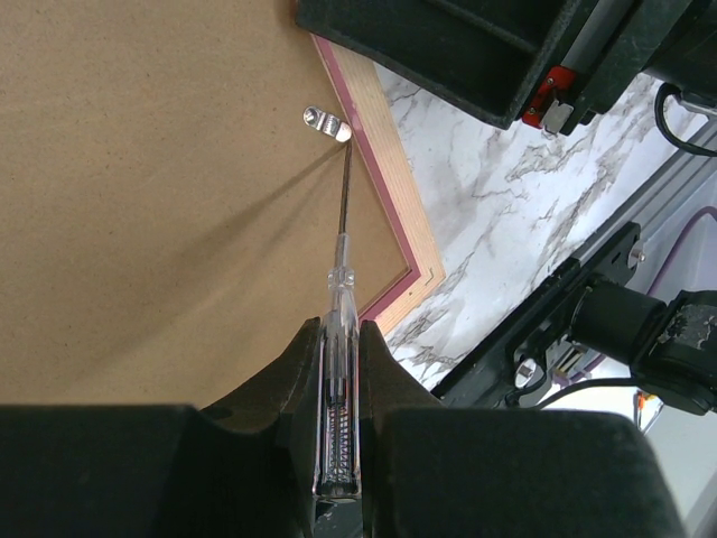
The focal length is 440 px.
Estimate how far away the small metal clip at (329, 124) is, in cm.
17.8
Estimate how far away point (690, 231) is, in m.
0.537
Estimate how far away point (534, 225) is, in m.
0.323
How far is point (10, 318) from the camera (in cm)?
13.5
